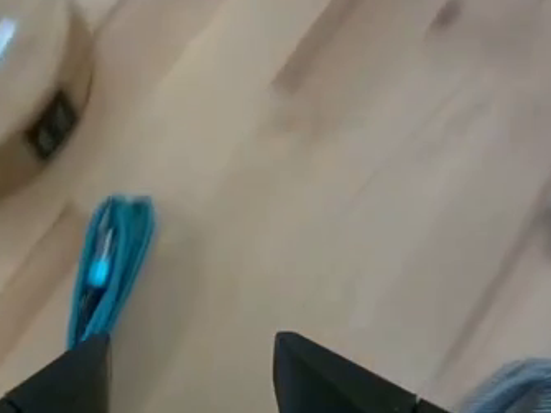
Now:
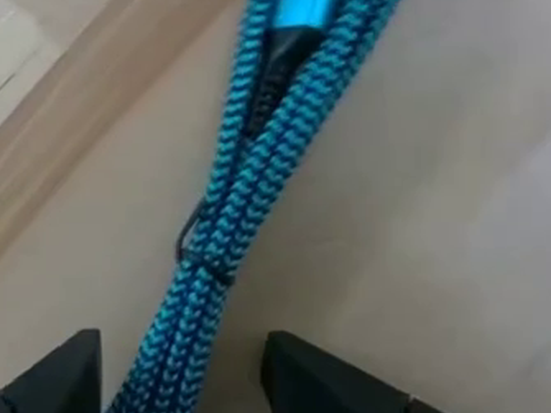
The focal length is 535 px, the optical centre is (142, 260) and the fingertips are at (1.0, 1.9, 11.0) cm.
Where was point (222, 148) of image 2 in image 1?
[68, 342]
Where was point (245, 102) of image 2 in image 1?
[77, 320]
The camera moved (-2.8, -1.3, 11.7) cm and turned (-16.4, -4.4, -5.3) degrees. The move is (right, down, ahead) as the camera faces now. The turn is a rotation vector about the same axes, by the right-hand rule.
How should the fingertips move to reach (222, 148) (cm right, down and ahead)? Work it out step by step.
In image 1: (68, 342)
Lens distortion: small
Without the rotation = (68, 342) rotated by (16.4, 4.4, 5.3) degrees = (110, 183)
Shift in x = 110 - 222 = -112 px
Pixels from centre = 110 - 142 = -32 px
Depth = (focal length × move right - pixels from centre × move ahead) / shift = (535 × (-2.8) - (-32) × 11.7) / (-112) = (-1498 - (-374.4)) / (-112) = -1123.6 / (-112) = 10.0 cm
Right of the camera = (x - centre x) × depth / focal length = (222 - 142) × 10.0 / 535 = 1.5 cm
Down from the camera = (y - centre y) × depth / focal length = (148 - 260) × 10.0 / 535 = -2.1 cm
From the fingertips = (right, down, depth) - fingertips = (1.5, -2.1, 10.0) - (1.0, 1.9, 11.0) = (0.5, -4.0, -1.0) cm
Between the fingers? no
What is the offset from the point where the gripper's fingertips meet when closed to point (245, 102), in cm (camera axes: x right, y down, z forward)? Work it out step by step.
In image 1: (77, 320)
Lens distortion: small
Without the rotation = (77, 320) rotated by (16.4, 4.4, 5.3) degrees = (120, 161)
Shift in x = 120 - 245 = -125 px
Pixels from centre = 120 - 142 = -22 px
Depth = (focal length × move right - pixels from centre × move ahead) / shift = (535 × (-2.8) - (-22) × 11.7) / (-125) = (-1498 - (-257.4)) / (-125) = -1240.6 / (-125) = 9.9 cm
Right of the camera = (x - centre x) × depth / focal length = (245 - 142) × 9.9 / 535 = 1.9 cm
Down from the camera = (y - centre y) × depth / focal length = (102 - 260) × 9.9 / 535 = -2.9 cm
From the fingertips = (right, down, depth) - fingertips = (1.9, -2.9, 9.9) - (1.0, 1.9, 11.0) = (0.9, -4.8, -1.1) cm
Between the fingers? no
